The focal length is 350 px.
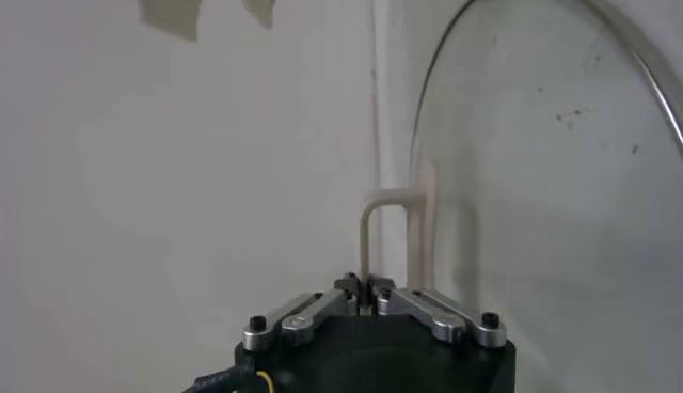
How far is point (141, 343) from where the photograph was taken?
66.0 centimetres

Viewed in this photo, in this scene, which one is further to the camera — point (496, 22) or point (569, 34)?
point (496, 22)

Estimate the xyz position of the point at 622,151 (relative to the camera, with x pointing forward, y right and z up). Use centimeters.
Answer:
(11.5, 9.3, 1.7)

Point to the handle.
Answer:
[386, 208]

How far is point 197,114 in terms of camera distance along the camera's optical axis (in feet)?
1.88

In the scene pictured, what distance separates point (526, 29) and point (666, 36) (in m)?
0.07

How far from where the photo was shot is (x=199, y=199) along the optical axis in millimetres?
605

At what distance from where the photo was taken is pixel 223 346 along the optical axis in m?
0.67

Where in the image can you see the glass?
(534, 161)

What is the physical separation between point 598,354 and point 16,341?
34.27 inches

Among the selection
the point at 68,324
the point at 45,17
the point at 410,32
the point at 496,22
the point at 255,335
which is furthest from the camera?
the point at 68,324

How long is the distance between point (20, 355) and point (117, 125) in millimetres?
466

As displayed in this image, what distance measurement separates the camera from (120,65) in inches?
21.52

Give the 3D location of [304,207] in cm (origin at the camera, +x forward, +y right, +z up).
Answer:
(61.6, -6.4, -0.9)

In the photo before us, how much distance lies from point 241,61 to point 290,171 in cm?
19.1

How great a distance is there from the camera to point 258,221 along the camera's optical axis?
2.029 ft

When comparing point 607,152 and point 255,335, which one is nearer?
point 607,152

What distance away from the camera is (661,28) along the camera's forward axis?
0.10 metres

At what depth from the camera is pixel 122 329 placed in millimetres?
651
